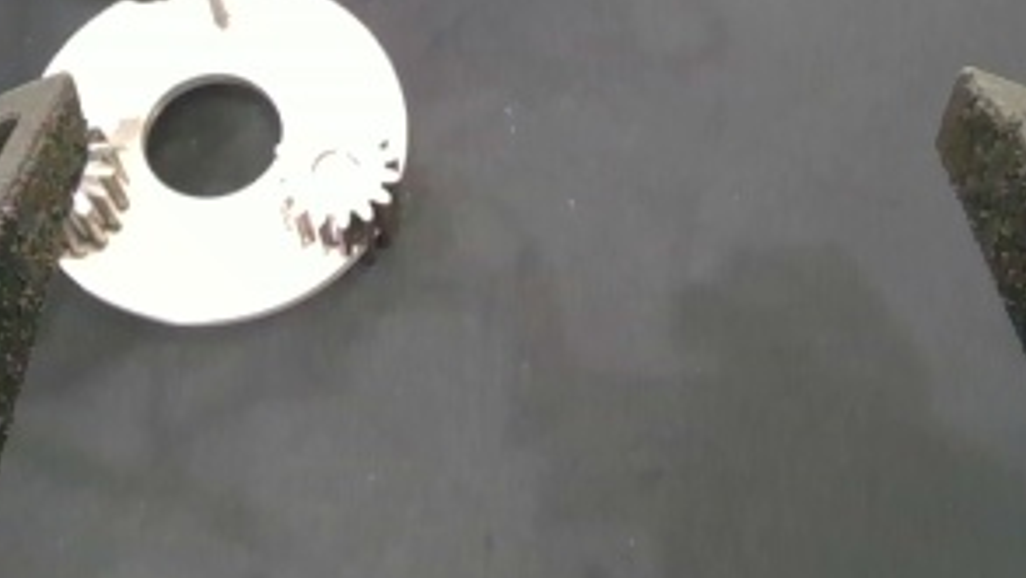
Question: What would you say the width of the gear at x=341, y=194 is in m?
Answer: 0.038

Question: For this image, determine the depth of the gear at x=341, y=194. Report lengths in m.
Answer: 0.379

